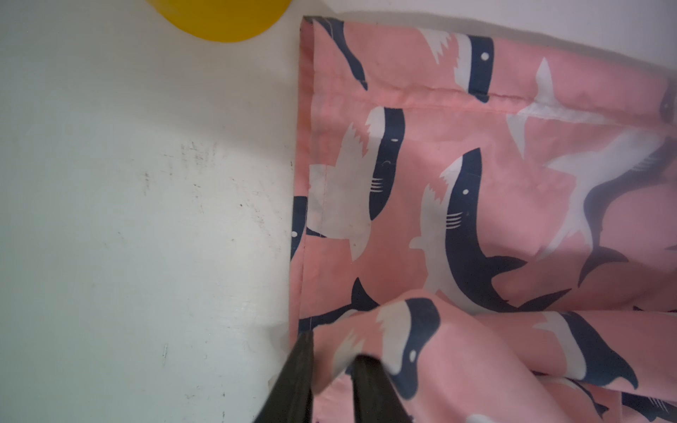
Which way, right or left, should you tell someone standing behind the camera and facing the same way to turn so the pink cloth located at (457, 220) is straight ahead?

right

A puck slides from the yellow cup located at (219, 18) horizontally toward the right border of the image. Will it go over the image's central vertical line?

yes

